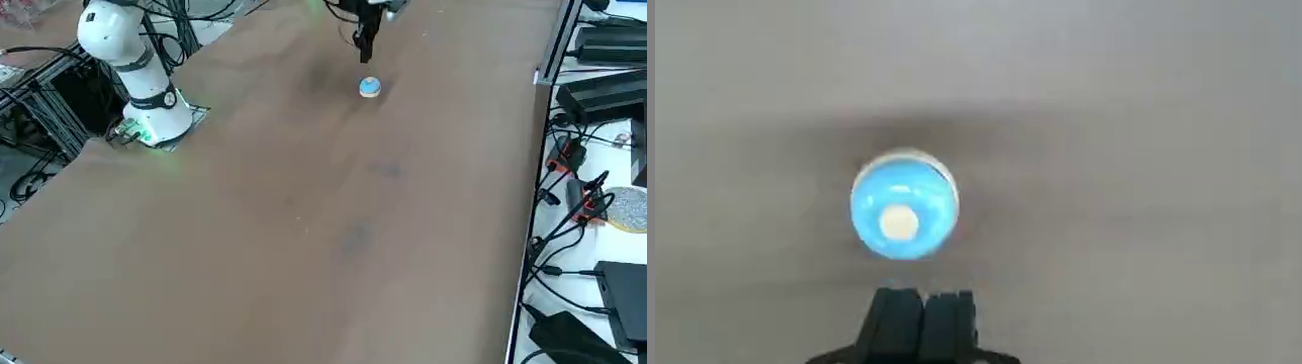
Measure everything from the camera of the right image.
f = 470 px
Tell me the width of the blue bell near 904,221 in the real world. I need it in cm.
6.0 centimetres
